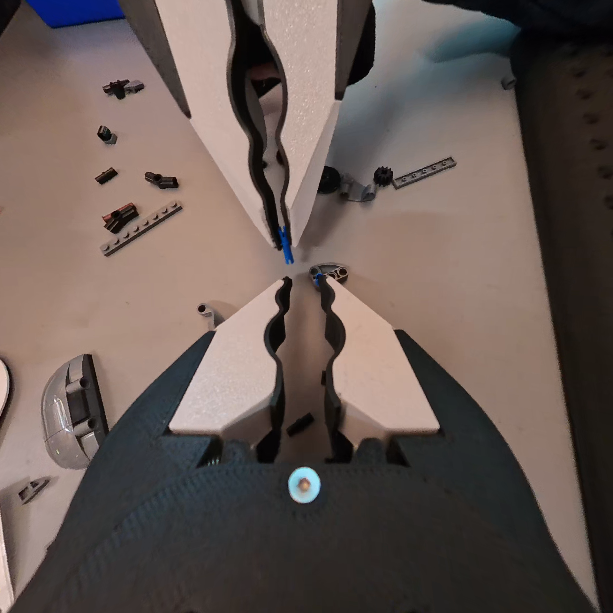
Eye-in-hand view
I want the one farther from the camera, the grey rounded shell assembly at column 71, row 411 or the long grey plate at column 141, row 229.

The long grey plate

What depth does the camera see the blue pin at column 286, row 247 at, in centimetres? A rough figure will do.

14 cm

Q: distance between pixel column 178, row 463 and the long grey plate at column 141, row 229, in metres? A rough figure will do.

0.18 m

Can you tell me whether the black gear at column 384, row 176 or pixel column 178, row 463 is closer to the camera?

Pixel column 178, row 463

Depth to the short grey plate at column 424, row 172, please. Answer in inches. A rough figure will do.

7 in

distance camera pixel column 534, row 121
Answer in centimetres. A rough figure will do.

18 cm

